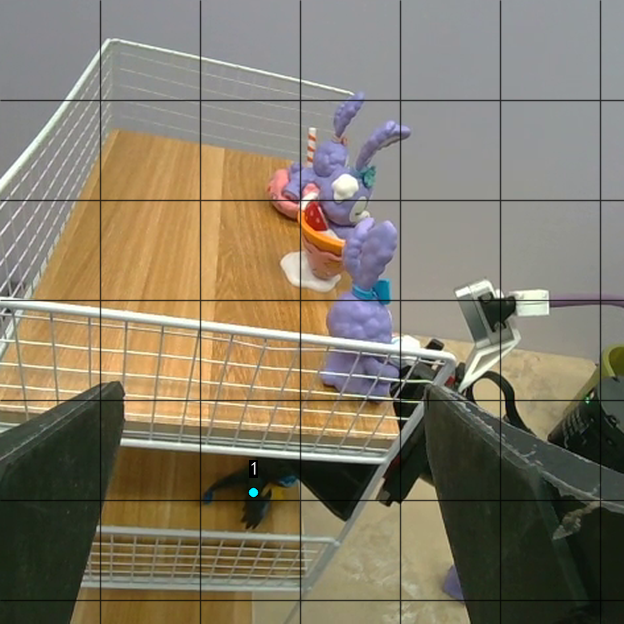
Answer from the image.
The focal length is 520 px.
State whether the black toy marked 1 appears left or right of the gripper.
Left.

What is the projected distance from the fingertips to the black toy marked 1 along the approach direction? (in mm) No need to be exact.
67 mm.

